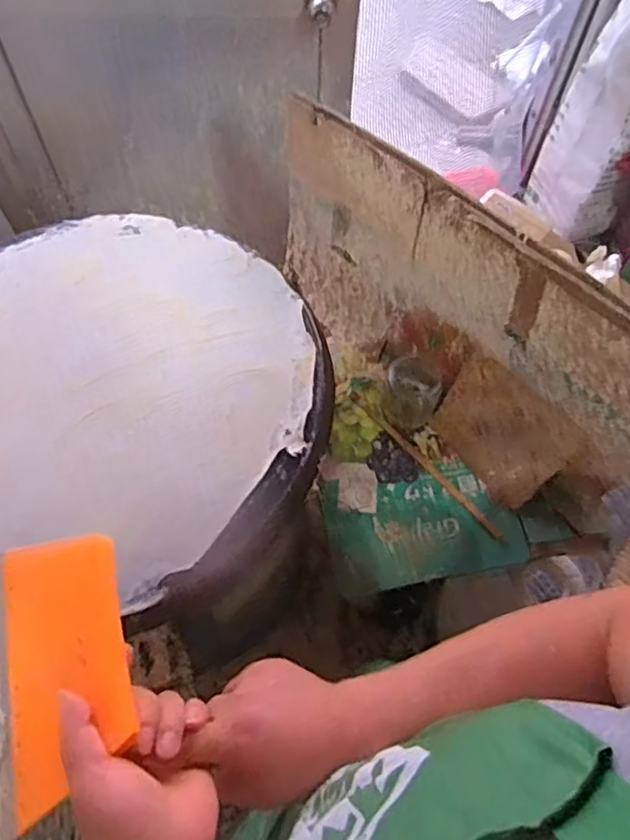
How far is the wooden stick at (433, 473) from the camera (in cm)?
103.5
